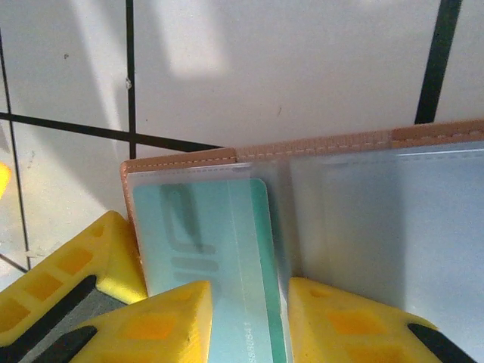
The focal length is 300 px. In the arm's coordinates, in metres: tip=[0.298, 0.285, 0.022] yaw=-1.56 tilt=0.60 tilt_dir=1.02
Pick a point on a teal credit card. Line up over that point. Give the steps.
Teal credit card: at (200, 227)
Spot straight below the gripper: (250, 292)
Error right in the image ≈ -0.018 m
Error up in the image ≈ 0.019 m
Image right, in the arm's axes = (cos(yaw), sin(yaw)) = (cos(-1.56), sin(-1.56)) = (0.011, -1.000)
Image up, in the arm's axes = (-sin(yaw), cos(yaw)) = (1.000, 0.011)
Move = error right × image right + error up × image up = -0.018 × (0.011, -1.000) + 0.019 × (1.000, 0.011) = (0.019, 0.018) m
New position = tip + move = (0.298, 0.285) + (0.019, 0.018) = (0.317, 0.303) m
Distance to move = √(0.019² + 0.018²) = 0.026 m
Lined up already (within 0.02 m)? 0.026 ≥ 0.02, so no
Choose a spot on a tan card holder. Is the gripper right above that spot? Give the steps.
Tan card holder: at (318, 145)
Spot straight below the gripper: (250, 292)
Error right in the image ≈ 0.019 m
Error up in the image ≈ 0.046 m
Image right, in the arm's axes = (cos(yaw), sin(yaw)) = (cos(-1.56), sin(-1.56)) = (0.011, -1.000)
Image up, in the arm's axes = (-sin(yaw), cos(yaw)) = (1.000, 0.011)
Move = error right × image right + error up × image up = 0.019 × (0.011, -1.000) + 0.046 × (1.000, 0.011) = (0.046, -0.018) m
New position = tip + move = (0.298, 0.285) + (0.046, -0.018) = (0.344, 0.267) m
Distance to move = √(0.046² + (-0.018)²) = 0.049 m
Lined up (within 0.02 m)? 0.049 ≥ 0.02, so no
